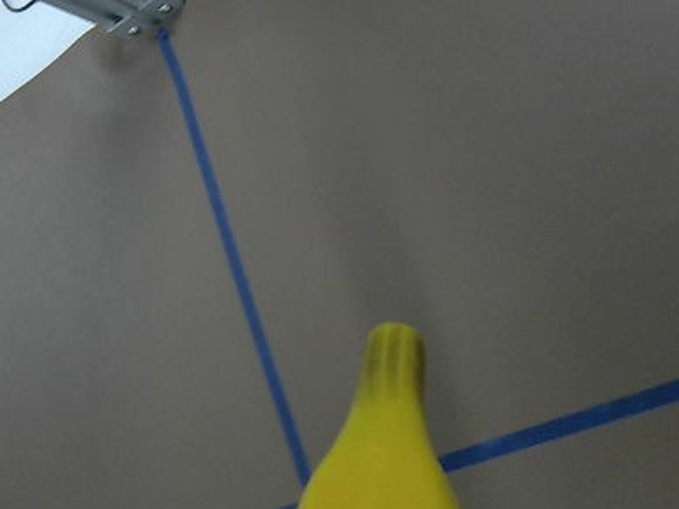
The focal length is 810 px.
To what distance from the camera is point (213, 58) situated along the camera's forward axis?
578 millimetres

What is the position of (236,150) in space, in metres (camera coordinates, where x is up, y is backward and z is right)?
(0.073, -0.562, -0.073)

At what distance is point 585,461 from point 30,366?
0.44 metres

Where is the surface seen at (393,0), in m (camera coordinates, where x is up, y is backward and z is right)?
(0.163, -0.508, 0.035)

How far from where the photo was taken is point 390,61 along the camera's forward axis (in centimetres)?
50.6

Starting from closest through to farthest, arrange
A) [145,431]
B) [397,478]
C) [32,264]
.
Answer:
[397,478] → [145,431] → [32,264]

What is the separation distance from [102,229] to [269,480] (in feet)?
0.77

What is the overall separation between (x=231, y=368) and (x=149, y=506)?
0.397 ft

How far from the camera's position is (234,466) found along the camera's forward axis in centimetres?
54.4

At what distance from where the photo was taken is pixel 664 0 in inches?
16.80

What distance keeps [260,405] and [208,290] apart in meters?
0.09

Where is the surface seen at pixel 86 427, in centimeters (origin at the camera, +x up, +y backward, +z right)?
(-13.1, -61.5, -19.2)

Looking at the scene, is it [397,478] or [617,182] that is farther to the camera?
[617,182]

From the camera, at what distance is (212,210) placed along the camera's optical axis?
569 millimetres

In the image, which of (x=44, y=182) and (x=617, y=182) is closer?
(x=617, y=182)

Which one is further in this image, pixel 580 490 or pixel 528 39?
pixel 528 39

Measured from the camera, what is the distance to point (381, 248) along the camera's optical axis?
0.50 m

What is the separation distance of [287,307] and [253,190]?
85 mm

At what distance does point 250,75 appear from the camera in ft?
1.84

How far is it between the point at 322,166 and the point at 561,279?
171 mm

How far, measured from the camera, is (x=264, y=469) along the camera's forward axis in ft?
1.75

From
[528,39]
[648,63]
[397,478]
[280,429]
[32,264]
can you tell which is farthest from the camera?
[32,264]

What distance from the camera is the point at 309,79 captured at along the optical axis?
1.756 feet
